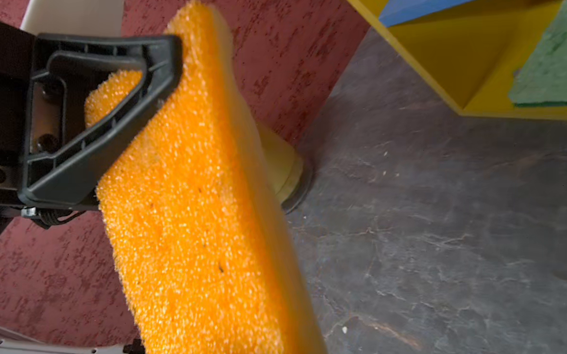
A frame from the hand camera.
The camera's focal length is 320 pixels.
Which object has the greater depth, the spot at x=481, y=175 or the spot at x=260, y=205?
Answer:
spot at x=481, y=175
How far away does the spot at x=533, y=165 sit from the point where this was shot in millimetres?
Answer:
296
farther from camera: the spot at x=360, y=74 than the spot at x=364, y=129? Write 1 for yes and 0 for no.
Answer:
1
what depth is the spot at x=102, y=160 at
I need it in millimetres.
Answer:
111
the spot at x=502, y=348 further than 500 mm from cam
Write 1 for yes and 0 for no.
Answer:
0
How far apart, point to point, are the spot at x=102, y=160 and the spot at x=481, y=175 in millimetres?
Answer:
322
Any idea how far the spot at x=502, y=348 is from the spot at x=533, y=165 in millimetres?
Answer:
138
